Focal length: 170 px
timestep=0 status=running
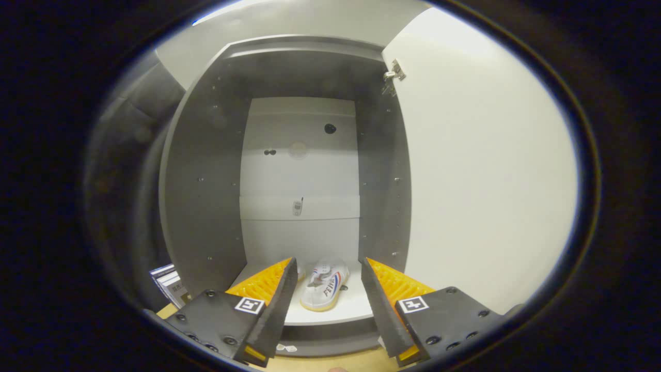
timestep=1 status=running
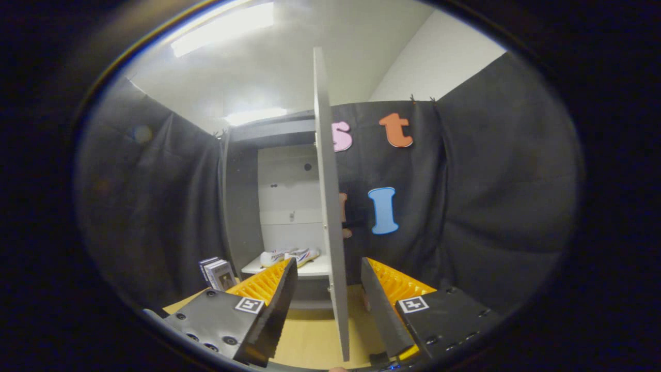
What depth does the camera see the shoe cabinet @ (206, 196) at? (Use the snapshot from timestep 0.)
about 0.242 meters
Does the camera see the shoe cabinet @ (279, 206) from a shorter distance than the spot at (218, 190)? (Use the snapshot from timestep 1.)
yes
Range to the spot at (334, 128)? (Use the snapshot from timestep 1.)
about 1.019 meters
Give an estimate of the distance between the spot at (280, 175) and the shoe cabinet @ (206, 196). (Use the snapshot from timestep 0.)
about 0.224 meters
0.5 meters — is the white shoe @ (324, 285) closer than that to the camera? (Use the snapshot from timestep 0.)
yes
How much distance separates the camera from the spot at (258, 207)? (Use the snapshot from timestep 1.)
about 0.765 meters
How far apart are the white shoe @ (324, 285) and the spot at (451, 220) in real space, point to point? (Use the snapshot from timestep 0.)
about 0.252 meters
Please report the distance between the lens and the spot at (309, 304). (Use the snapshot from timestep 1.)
about 0.514 meters
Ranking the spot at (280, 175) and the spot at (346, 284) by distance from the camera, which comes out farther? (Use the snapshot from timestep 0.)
the spot at (280, 175)
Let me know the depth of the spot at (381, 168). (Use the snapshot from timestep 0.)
about 0.345 meters
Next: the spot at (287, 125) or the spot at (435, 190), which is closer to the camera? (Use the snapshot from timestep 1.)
the spot at (287, 125)
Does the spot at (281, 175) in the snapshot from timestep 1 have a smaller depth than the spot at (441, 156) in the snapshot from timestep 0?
no
